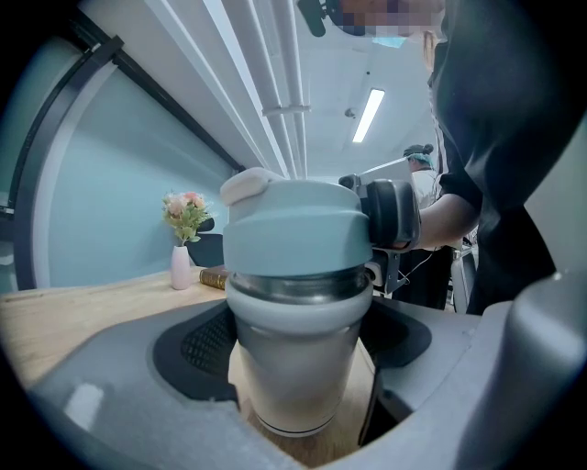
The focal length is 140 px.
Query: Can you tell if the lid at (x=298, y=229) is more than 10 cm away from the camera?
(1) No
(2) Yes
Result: 1
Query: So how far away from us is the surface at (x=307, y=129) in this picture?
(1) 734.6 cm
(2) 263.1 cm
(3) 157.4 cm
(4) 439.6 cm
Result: 2
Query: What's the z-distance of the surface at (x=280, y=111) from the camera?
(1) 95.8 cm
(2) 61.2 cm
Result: 1
